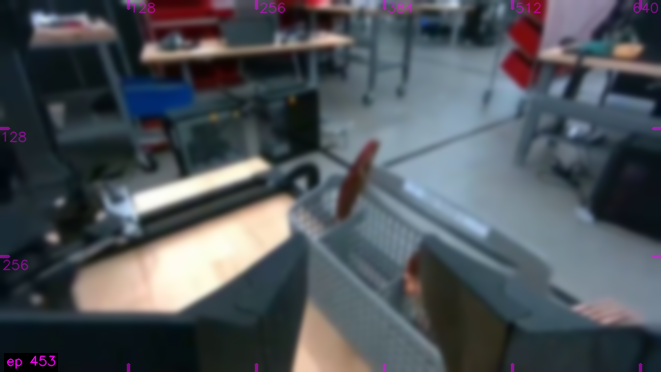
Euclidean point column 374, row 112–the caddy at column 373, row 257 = 3.25 m
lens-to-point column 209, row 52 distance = 2.79 m
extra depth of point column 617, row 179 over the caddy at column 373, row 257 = 1.36 m
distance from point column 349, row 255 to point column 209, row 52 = 2.85 m
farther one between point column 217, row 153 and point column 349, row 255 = Point column 217, row 153
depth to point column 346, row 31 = 4.08 m
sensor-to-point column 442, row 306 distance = 0.09 m
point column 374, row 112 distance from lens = 3.56 m
